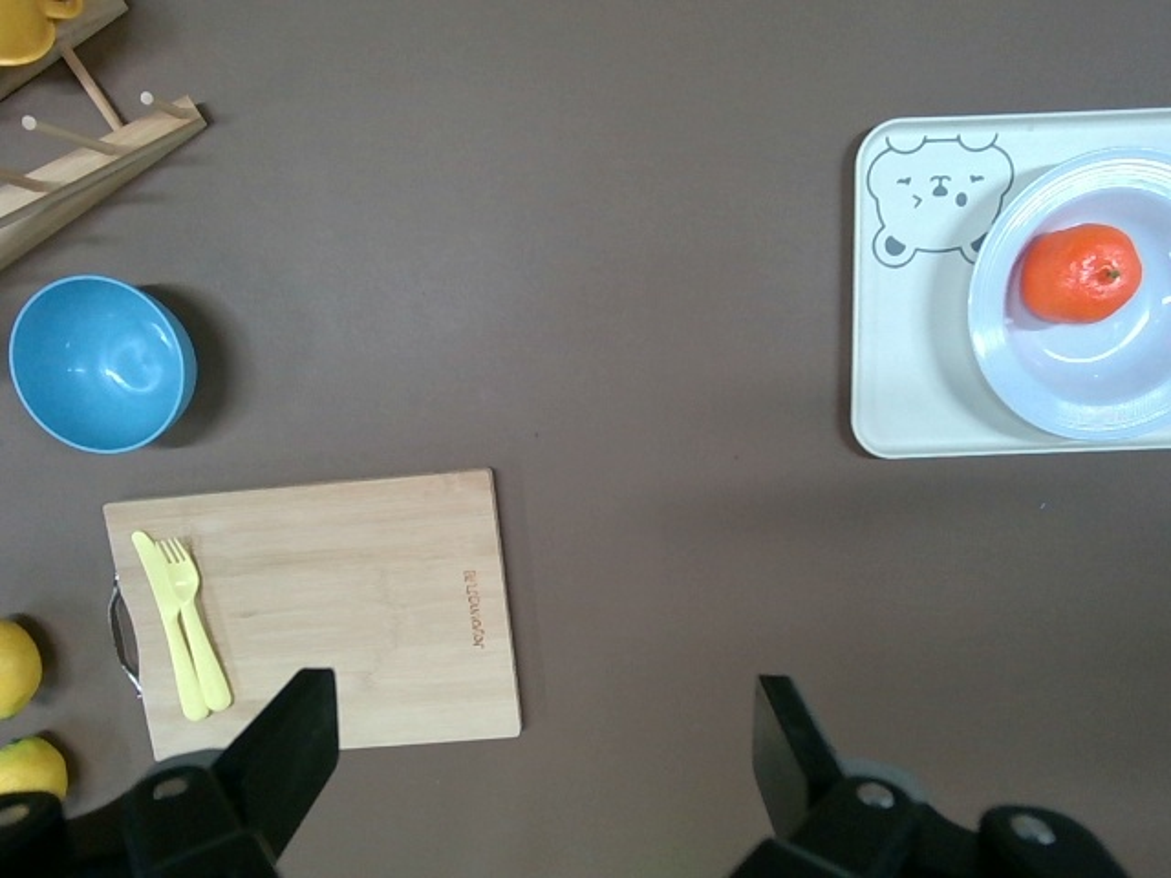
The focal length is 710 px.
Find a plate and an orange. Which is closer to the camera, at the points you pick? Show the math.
Plate: pixel (1080, 379), depth: about 57.7 cm
Orange: pixel (1084, 269), depth: about 50.8 cm
Comparison: 50.8 < 57.7
Closer to the camera: orange
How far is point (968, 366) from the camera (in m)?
0.58
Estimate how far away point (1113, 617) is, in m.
0.61
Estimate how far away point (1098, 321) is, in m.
0.54
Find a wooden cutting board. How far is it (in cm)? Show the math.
Position in the image: (372, 580)
Edges: (136, 635), (505, 602)
Size in pixels = sqrt((505 - 136)^2 + (635 - 602)^2) = 370 px
Actual size: about 32.2 cm
Distance from the camera = focal length * actual size / size in pixels = 710 * 32.2 / 370 = 61.8 cm
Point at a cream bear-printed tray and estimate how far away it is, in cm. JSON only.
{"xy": [934, 178], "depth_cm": 55.5}
